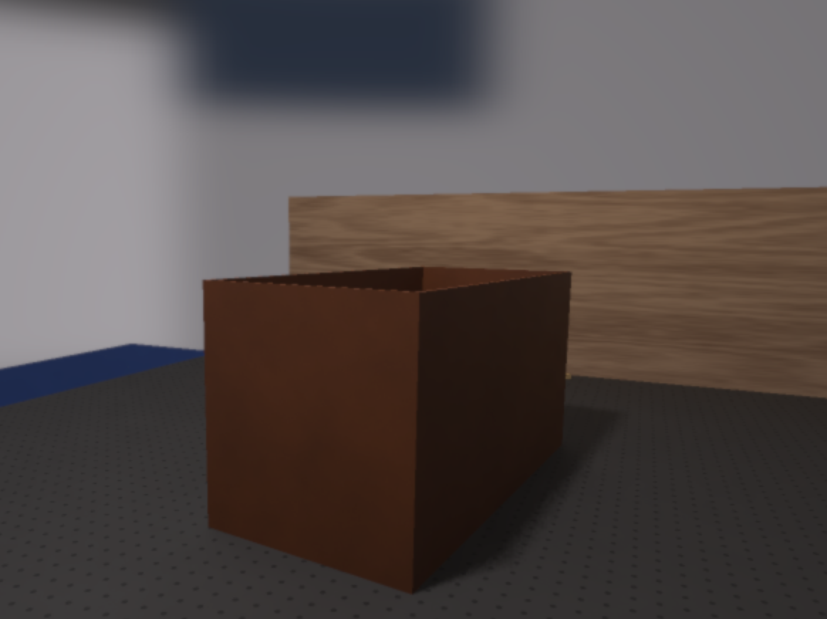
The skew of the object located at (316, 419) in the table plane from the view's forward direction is 27°.
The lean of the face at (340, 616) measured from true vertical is 90°.
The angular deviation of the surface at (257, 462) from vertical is 0°.
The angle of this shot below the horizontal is 6°.
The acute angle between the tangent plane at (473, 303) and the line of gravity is 0°.
